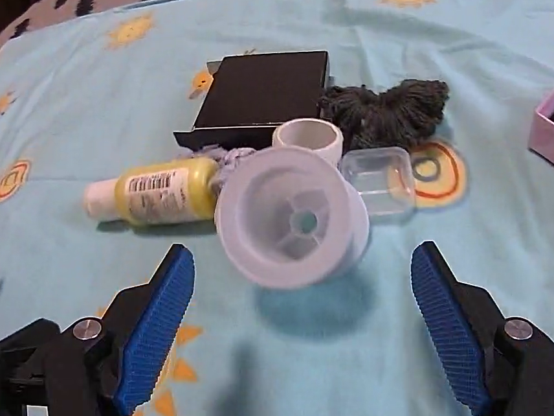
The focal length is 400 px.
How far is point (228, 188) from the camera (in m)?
0.142
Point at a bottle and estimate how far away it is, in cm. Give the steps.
Position in the image: (157, 192)
Edge pixels: (148, 165), (155, 225)
Apparent size = sqrt((155 - 148)**2 + (225 - 165)**2) = 60 px
True size ~ 3.0 cm
Depth = focal length * true size / apparent size = 400 * 3.0 / 60 = 20.0 cm
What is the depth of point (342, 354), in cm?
13.8
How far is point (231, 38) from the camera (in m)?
0.332
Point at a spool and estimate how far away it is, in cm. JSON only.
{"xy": [295, 225], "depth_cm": 13.8}
